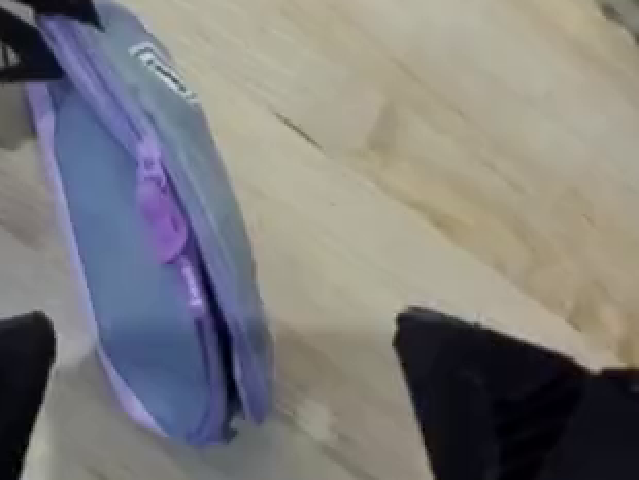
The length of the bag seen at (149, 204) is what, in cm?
18.5 cm
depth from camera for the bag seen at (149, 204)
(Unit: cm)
30.0 cm
